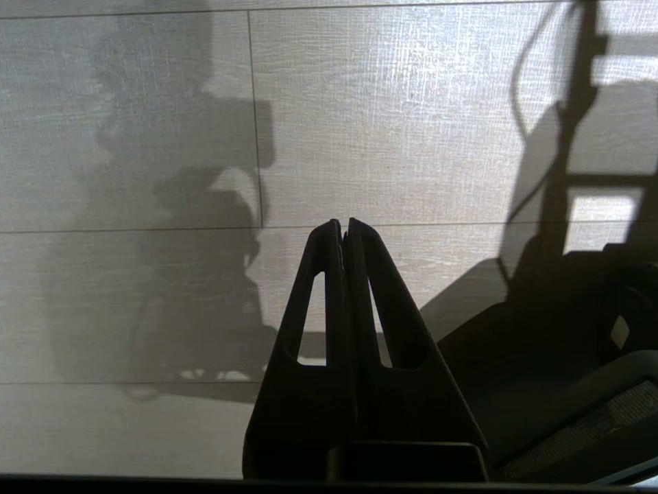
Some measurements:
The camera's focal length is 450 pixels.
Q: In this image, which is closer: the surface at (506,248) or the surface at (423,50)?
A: The surface at (423,50)
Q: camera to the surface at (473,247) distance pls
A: 18.2 inches
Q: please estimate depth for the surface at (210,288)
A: 18.6 inches
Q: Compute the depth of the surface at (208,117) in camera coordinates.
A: 15.9 inches
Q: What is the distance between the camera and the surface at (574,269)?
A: 18.7 inches
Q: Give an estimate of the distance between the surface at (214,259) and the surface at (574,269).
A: 14.7 inches
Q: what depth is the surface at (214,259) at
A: 18.1 inches
